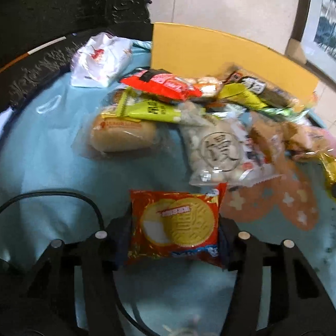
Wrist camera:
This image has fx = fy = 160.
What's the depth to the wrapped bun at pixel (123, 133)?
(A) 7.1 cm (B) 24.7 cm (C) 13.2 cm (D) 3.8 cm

(C) 13.2 cm

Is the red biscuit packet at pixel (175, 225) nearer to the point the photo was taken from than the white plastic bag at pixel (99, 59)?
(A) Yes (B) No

(A) Yes

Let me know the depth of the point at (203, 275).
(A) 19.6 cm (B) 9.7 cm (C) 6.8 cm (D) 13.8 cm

(B) 9.7 cm

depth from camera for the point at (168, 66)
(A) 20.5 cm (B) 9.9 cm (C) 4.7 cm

(A) 20.5 cm

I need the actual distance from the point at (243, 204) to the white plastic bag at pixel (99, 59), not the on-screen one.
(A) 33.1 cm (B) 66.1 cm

(A) 33.1 cm

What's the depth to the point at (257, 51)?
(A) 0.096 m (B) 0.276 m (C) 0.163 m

(C) 0.163 m

